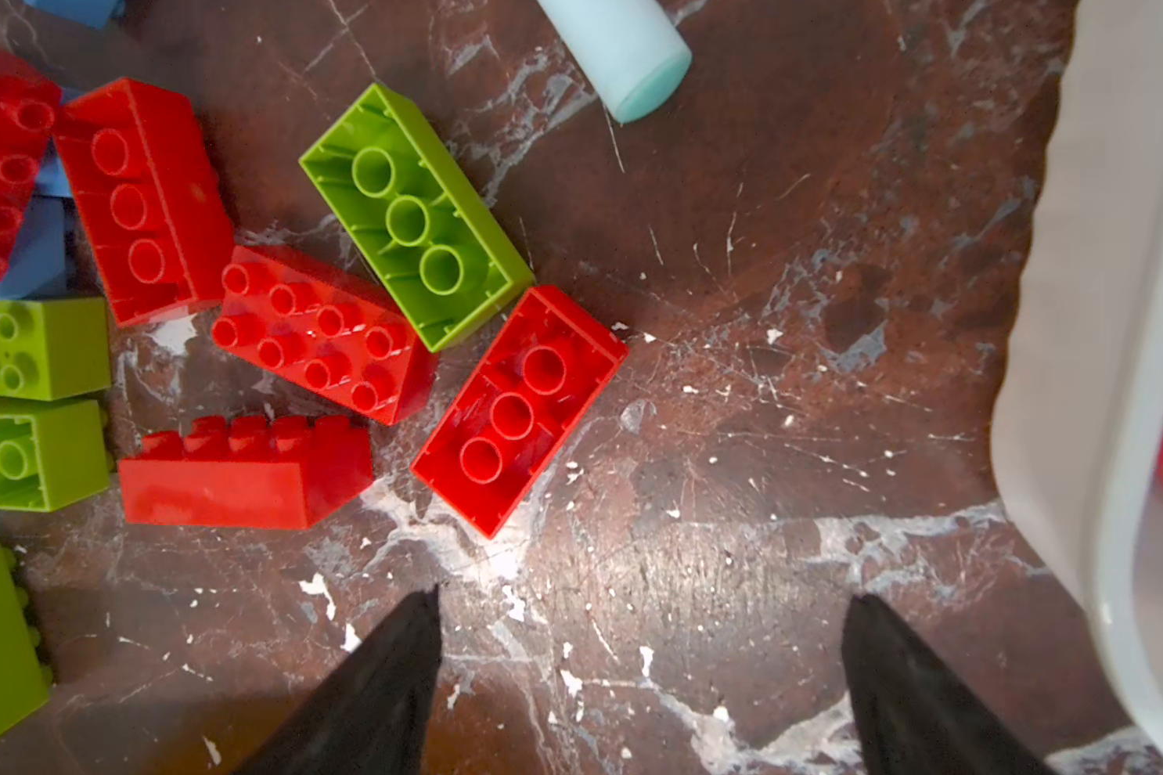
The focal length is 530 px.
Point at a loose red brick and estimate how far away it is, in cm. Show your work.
Position in the image: (520, 412)
Edges: (470, 375), (564, 444)
Size in the image = sqrt((564 - 470)^2 + (444 - 375)^2) = 117 px
Physical size: about 3.3 cm
Distance = focal length * physical size / size in the image = 530 * 3.3 / 117 = 14.9 cm
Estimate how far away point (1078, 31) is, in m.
0.129
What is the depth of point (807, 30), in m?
0.146
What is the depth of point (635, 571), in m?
0.173
